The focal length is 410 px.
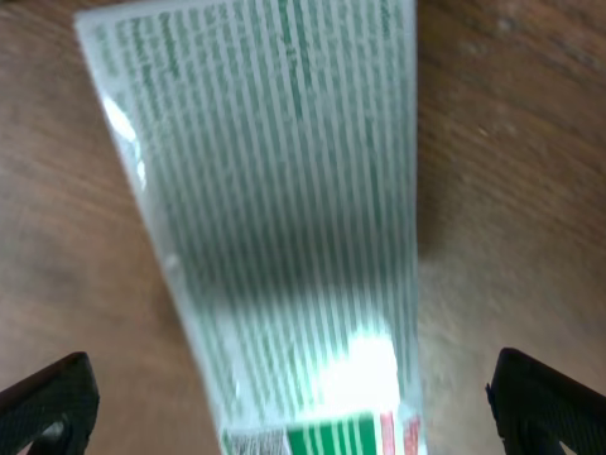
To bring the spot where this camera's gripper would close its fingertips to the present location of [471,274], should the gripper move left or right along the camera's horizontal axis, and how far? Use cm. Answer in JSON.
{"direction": "right", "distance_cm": 5.0}

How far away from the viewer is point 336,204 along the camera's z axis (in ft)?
0.23

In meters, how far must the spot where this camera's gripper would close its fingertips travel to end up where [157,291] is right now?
0.04

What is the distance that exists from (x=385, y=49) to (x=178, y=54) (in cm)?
3.1

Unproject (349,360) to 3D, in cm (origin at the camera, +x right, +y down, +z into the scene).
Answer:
(0.9, 2.7, 8.3)

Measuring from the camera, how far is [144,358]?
115 millimetres

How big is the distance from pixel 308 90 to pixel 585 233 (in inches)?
3.79

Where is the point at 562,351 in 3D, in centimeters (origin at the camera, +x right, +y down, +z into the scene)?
(8.3, 4.0, 13.1)

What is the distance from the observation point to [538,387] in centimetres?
7.8

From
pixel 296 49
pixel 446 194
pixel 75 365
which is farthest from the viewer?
pixel 446 194

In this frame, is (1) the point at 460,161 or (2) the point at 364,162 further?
(1) the point at 460,161

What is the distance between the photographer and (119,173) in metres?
0.10

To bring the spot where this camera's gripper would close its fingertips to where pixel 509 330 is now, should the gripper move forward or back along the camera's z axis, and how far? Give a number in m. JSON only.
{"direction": "forward", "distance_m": 0.030}

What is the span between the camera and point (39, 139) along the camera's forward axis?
0.09m

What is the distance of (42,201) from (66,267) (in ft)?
0.06

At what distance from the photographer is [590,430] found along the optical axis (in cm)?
6.5

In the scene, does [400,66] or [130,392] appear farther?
[130,392]

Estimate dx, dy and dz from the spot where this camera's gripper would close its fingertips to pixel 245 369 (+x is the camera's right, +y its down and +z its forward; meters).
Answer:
(-0.010, -0.005, -0.013)

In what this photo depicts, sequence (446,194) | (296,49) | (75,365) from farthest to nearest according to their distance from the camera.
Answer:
1. (446,194)
2. (75,365)
3. (296,49)

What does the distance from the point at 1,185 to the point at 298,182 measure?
73 mm

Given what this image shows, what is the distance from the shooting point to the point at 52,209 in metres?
0.10

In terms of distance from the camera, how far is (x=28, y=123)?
0.09 metres

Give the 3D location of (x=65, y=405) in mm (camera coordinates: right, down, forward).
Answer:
(-48, 36, 82)

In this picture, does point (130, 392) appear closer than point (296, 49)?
No

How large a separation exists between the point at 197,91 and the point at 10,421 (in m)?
0.06

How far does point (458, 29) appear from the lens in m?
0.09

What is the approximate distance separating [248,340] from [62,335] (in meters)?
0.06
